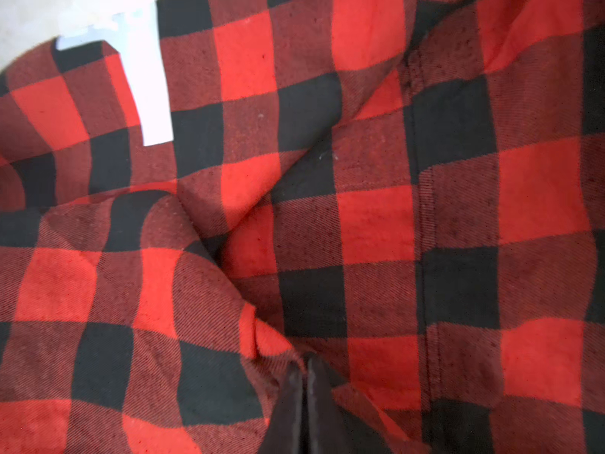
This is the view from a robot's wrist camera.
depth at the spot at pixel (194, 418): 11.0 cm
the spot at pixel (268, 171) range from camera: 13.5 cm
spatial distance the spot at pixel (239, 383) to the spot at pixel (194, 418): 3.0 cm
the spot at pixel (594, 307) distance from viewpoint: 10.2 cm
